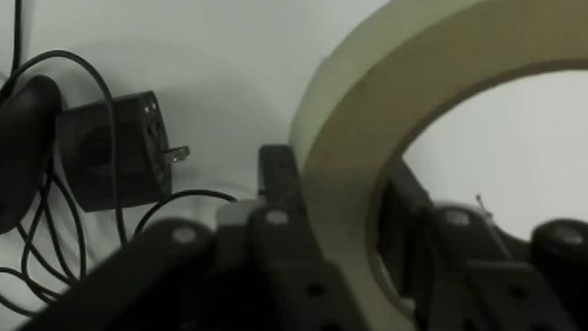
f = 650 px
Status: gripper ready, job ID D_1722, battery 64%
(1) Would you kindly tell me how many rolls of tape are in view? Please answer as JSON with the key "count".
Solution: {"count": 1}
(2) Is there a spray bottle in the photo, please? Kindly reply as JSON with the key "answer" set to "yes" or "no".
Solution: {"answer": "no"}
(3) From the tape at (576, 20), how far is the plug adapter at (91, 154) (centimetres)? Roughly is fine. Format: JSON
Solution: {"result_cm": 27}
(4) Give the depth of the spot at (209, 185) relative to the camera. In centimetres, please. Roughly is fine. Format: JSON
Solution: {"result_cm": 41}
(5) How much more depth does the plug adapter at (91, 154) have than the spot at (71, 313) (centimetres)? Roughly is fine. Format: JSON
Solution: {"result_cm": 25}
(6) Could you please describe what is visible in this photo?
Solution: A dark gripper at the bottom of the view is at a large pale yellowish roll of tape. To the left, a black plug adapter, some dark cables and a rounded black object rest on a white surface.
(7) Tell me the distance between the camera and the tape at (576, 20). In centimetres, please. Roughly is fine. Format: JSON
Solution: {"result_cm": 13}
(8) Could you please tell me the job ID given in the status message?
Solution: The job ID is D_1722.
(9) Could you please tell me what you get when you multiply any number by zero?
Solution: Always zero.
